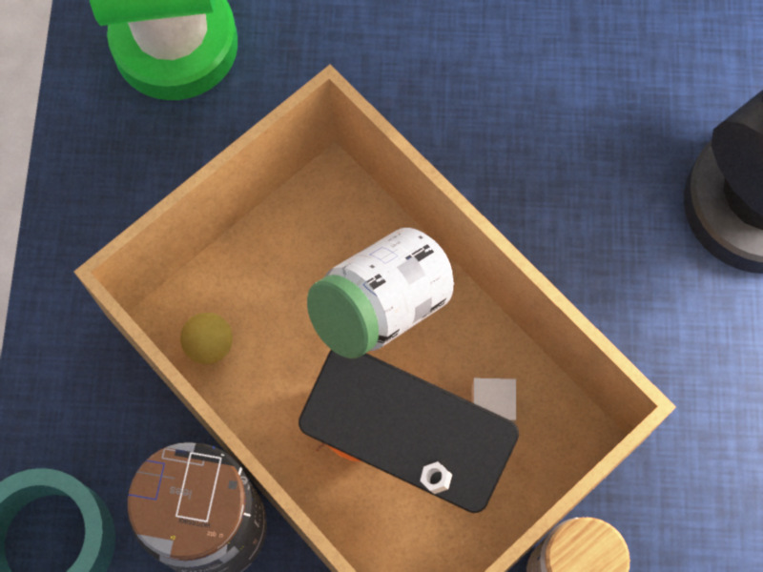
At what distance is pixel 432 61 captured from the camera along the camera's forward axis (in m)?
1.143

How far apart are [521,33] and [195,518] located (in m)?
0.544

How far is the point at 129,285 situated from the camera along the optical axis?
102.6 centimetres

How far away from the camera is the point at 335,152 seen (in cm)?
111.2

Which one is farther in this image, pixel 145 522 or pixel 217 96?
pixel 217 96

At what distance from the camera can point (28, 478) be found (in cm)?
97.8

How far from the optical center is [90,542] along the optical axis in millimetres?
962

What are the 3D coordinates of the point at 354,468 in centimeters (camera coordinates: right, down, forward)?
(-2.2, 14.8, 102.4)

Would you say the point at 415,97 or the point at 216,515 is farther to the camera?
the point at 415,97

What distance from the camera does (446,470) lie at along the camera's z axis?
93.0 centimetres

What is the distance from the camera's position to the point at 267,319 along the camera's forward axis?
1.064 metres

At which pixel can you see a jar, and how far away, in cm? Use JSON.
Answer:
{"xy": [196, 510], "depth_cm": 87.5}

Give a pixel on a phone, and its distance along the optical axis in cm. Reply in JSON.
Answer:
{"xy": [408, 427], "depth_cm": 94.7}

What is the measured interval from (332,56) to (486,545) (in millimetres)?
458

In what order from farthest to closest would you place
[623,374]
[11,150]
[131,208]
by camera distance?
1. [11,150]
2. [131,208]
3. [623,374]

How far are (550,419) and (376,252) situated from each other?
22.1 cm

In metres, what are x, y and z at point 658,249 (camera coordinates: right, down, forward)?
(0.239, -0.032, 1.084)

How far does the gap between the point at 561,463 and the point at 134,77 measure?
0.496 meters

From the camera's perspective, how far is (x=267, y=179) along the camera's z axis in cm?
107.0
